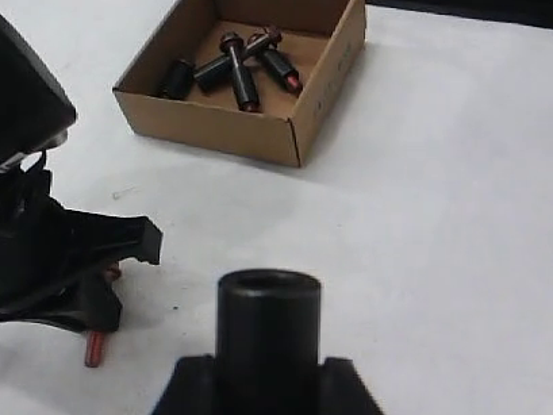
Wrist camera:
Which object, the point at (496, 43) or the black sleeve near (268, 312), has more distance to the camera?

The point at (496, 43)

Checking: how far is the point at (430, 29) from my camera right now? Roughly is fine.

About 57 centimetres

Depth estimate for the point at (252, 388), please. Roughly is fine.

About 11 centimetres

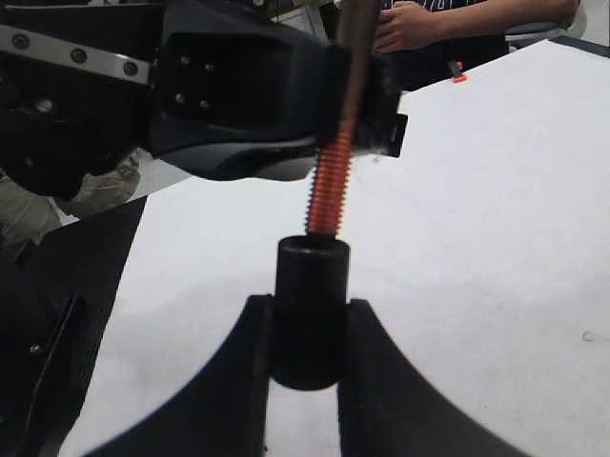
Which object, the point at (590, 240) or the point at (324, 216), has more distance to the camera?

The point at (590, 240)

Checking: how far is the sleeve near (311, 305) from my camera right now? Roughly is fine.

About 11 centimetres

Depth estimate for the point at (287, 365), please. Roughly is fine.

About 11 centimetres

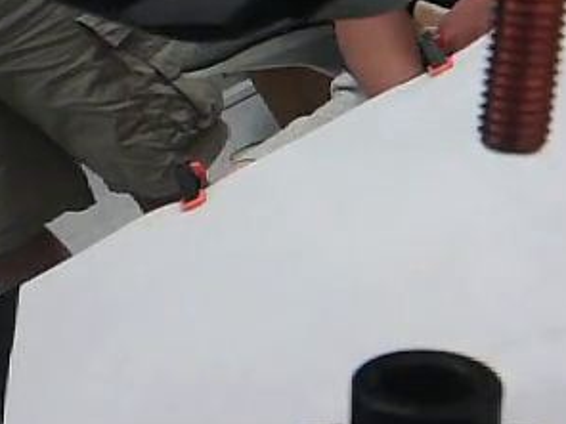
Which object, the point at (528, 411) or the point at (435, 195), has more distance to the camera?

The point at (435, 195)

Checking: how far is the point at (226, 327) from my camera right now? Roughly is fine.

About 51 centimetres

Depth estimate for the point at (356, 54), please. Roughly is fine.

About 101 centimetres

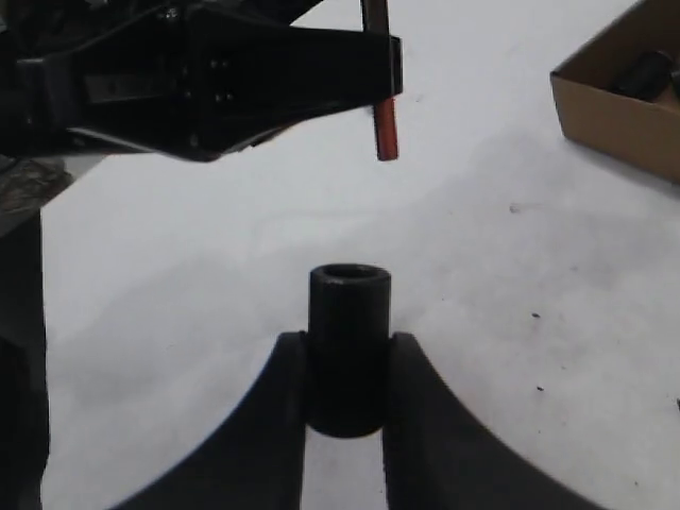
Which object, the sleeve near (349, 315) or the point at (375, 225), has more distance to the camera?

The point at (375, 225)

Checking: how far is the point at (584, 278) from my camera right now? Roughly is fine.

About 27 centimetres

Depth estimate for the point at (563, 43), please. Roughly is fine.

About 41 centimetres

